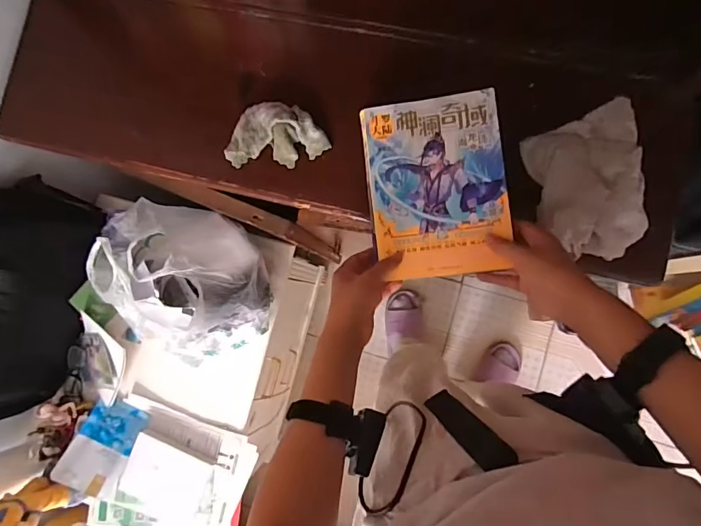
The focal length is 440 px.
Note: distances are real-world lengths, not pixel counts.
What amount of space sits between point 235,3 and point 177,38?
14.2cm

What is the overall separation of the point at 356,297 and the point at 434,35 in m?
0.40

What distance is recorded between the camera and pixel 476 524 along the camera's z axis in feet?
0.92

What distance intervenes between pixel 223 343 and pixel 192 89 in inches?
18.79

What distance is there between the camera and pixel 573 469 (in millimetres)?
324

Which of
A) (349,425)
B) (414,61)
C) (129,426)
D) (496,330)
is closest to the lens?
(349,425)

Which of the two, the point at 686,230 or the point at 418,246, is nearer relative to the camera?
the point at 418,246

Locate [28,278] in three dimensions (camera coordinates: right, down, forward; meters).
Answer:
(-0.564, 0.028, 0.765)

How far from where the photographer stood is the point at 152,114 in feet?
2.53

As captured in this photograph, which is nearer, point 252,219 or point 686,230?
point 252,219

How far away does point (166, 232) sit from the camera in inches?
28.72

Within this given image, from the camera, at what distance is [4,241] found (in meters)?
0.73

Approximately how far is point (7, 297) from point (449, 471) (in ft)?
2.47

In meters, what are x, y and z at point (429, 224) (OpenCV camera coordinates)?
(0.102, -0.050, 0.571)

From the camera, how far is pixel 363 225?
0.68 m

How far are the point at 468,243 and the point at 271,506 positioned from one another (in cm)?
36.6

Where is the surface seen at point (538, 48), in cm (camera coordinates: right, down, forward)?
(25.0, -28.5, 59.4)

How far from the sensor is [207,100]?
81.5cm

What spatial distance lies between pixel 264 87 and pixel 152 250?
1.275 ft

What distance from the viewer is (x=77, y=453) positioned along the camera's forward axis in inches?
33.04

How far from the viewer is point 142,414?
896 millimetres

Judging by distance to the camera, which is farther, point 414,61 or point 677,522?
point 414,61

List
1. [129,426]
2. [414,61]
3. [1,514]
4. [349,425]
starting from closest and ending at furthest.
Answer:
1. [349,425]
2. [414,61]
3. [1,514]
4. [129,426]
